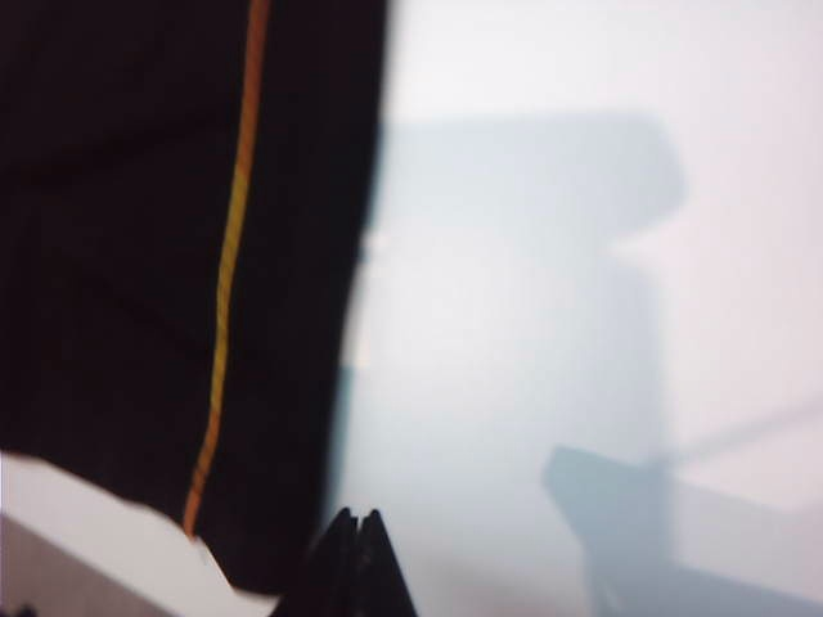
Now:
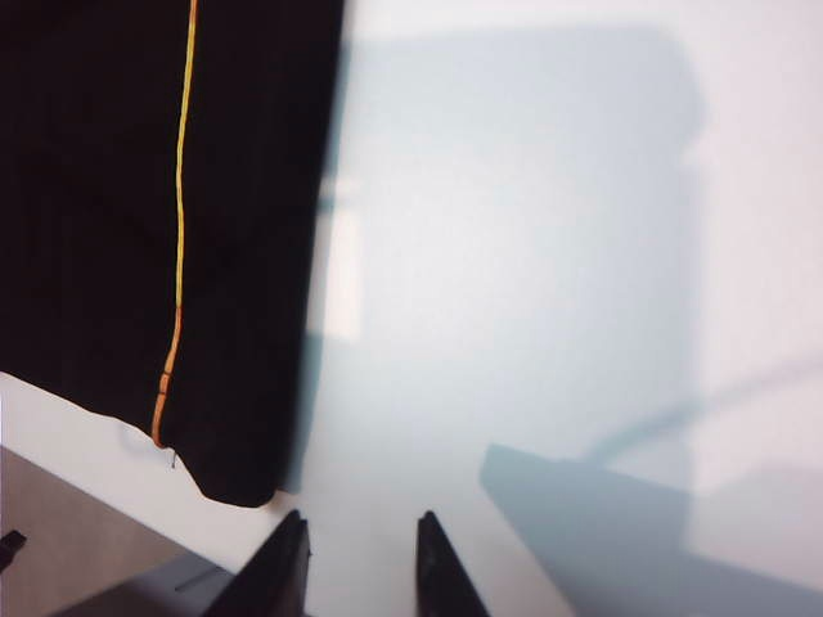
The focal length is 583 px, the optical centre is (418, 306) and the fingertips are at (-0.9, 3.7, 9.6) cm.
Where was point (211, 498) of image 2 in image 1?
[239, 589]
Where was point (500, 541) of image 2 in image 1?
out of view
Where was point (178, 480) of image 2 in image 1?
[207, 573]
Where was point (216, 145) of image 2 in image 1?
[255, 275]
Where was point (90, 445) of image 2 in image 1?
[122, 534]
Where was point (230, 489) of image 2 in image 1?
[258, 577]
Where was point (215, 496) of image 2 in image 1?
[243, 586]
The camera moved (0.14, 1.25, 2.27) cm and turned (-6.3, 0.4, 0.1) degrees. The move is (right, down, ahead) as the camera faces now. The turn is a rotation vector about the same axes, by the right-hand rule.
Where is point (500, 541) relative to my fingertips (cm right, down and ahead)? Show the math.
Match in image 1: out of view, so can't triangulate
Depth by eye ≈ 13.3 cm
Right of the camera = (x - centre x) · depth / focal length = (500 - 418) · 13.3 / 583 = 1.9 cm
Down from the camera = (y - centre y) · depth / focal length = (541 - 306) · 13.3 / 583 = 5.4 cm
Offset = (right, down, depth) - fingertips = (1.9, 5.4, 13.3) - (-0.9, 3.7, 9.6) = (2.8, 1.7, 3.7) cm
Would closing now pinch that exact spot? no
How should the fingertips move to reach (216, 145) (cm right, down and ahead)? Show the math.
Match in image 1: (255, 275)
Lens distortion: small
With the camera's turn undone = (255, 275) rotated by (6.3, -0.4, -0.1) degrees = (249, 210)
Shift in y = 210 - 145 = 65 px
Pixels from centre = 210 - 306 = -96 px
Depth = (focal length · move down - pixels from centre · move ahead) / shift = (583 · 1.25 - (-96) · 2.27) / 65 = (728.75 - (-217.92)) / 65 = 946.67 / 65 = 14.6 cm
Right of the camera = (x - centre x) · depth / focal length = (216 - 418) · 14.6 / 583 = -5.1 cm
Down from the camera = (y - centre y) · depth / focal length = (145 - 306) · 14.6 / 583 = -4.0 cm
Offset = (right, down, depth) - fingertips = (-5.1, -4.0, 14.6) - (-0.9, 3.7, 9.6) = (-4.2, -7.7, 5.0) cm
Would closing now pinch that exact spot? no
